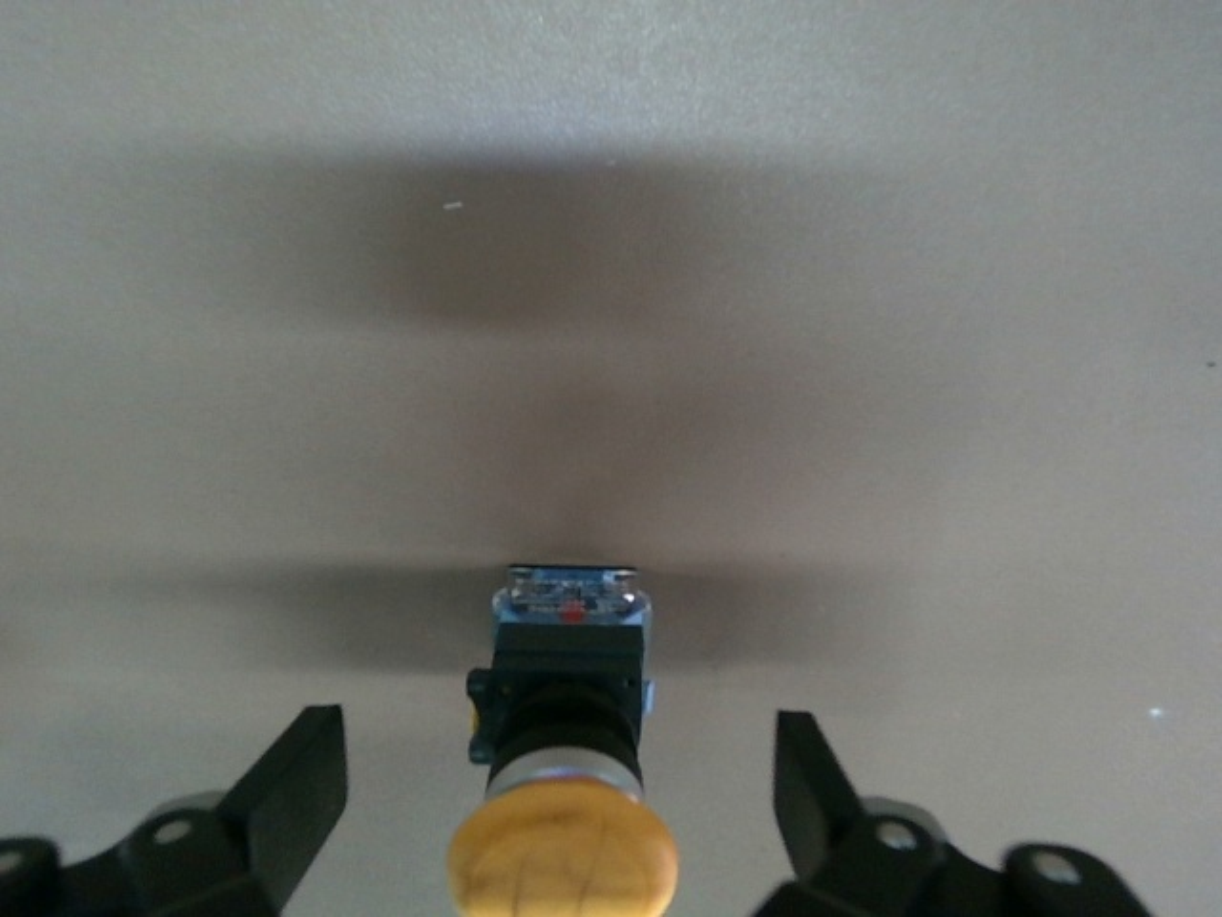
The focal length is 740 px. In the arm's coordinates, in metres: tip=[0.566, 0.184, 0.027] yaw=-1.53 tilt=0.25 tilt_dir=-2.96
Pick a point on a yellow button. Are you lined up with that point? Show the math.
Yellow button: at (560, 864)
Spot straight below the gripper: (568, 643)
Gap right in the image ≈ 0.001 m
Gap up in the image ≈ 0.014 m (measured in the arm's xy plane; from this camera angle, the point appears below the landing spot)
Image right, in the arm's axes = (cos(yaw), sin(yaw)) = (cos(-1.53), sin(-1.53)) = (0.041, -0.999)
Image up, in the arm's axes = (-sin(yaw), cos(yaw)) = (0.999, 0.041)
Move = gap right × image right + gap up × image up = 0.001 × (0.041, -0.999) + 0.014 × (0.999, 0.041) = (0.014, 0.000) m
Target = tip + move = (0.566, 0.184) + (0.014, 0.000) = (0.580, 0.184) m
Length of the move = √(0.014² + 0.000²) = 0.014 m
Lined up (within 0.02 m)? 0.014 < 0.02, so yes
